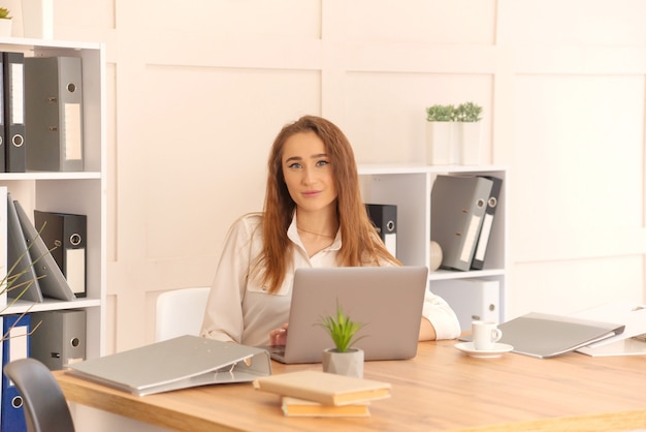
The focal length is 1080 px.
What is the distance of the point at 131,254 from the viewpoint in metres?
3.91

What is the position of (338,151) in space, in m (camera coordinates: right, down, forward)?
(0.05, -0.19, 3.20)

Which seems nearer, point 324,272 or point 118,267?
point 324,272

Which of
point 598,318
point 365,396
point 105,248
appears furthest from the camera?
point 105,248

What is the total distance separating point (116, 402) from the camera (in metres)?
2.21

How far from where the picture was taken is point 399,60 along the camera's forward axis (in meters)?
4.48

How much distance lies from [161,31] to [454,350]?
1.78 m

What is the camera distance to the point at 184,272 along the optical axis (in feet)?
13.2

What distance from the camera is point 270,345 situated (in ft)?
8.94

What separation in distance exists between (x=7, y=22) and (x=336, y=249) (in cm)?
123

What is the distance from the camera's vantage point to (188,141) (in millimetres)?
4016

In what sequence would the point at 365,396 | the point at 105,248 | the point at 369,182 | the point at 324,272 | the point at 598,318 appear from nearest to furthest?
the point at 365,396
the point at 324,272
the point at 598,318
the point at 105,248
the point at 369,182

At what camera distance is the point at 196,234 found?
4.07m

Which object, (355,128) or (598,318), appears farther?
(355,128)

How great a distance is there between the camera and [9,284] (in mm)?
3367

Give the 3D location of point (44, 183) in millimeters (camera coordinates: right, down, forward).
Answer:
(-960, -112, 3717)

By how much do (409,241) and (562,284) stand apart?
114 centimetres

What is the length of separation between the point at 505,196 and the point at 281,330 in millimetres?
1859

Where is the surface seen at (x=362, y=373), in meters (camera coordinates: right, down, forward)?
(0.09, 0.34, 2.35)

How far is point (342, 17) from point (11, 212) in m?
1.64

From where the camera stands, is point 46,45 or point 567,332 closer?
point 567,332

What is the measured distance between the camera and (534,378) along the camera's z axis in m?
2.42

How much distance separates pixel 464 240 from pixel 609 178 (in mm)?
1219
